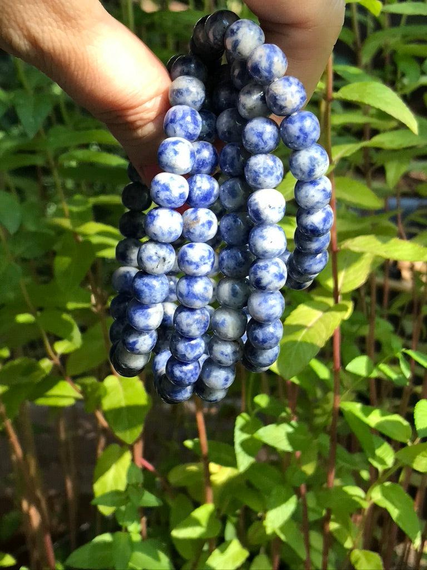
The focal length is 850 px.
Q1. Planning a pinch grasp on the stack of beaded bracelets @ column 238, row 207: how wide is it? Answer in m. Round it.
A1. Something like 0.04m.

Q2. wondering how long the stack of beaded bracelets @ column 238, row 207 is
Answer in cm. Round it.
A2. About 8cm, I think.

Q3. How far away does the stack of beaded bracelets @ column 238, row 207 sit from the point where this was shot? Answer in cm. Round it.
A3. Its depth is about 18cm.

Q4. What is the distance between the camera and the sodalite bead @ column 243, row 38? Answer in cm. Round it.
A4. I'd estimate 17cm.

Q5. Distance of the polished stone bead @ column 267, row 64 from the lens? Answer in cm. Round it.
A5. It's about 16cm away.

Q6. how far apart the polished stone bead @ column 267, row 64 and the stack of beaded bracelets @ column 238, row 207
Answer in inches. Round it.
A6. approx 1in

